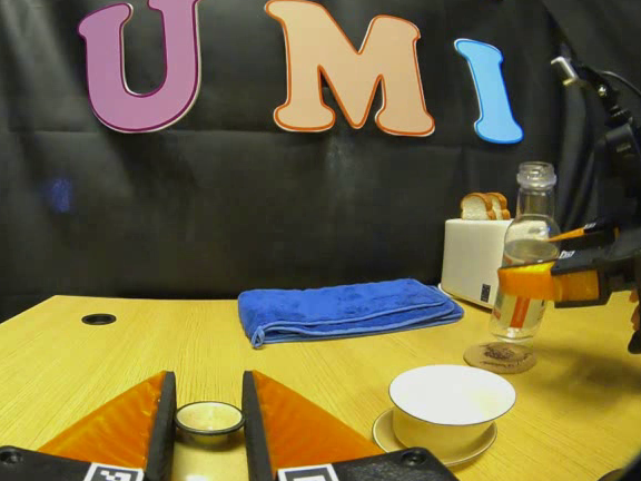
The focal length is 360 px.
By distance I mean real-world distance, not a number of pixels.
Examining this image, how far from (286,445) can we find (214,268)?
0.551 m

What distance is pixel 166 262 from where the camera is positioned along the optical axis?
58.4cm

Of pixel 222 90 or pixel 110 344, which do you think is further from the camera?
pixel 222 90

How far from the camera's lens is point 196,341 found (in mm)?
412

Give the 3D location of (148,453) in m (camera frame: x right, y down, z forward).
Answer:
(-0.042, 0.070, 0.075)

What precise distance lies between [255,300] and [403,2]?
30.67 inches

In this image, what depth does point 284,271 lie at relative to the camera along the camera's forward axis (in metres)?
0.648

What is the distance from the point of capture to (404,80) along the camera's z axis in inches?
25.17

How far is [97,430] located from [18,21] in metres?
0.822

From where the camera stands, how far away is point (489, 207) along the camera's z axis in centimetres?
56.5

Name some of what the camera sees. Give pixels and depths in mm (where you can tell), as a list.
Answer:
- round coaster [499,356]
- wooden table [35,382]: 218 mm
- white teacup [452,398]
- pale teacup lid [206,480]
- clear water bottle [524,254]
- white toaster [475,257]: 580 mm

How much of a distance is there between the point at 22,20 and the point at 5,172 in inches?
15.11

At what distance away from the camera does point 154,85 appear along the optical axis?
50.1cm

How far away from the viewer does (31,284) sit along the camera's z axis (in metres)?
0.485

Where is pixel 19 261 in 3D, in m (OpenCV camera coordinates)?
(-0.527, 0.052, 0.468)

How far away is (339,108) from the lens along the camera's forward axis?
0.609 metres

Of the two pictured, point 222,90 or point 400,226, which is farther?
point 400,226

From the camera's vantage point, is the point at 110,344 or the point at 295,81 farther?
the point at 295,81
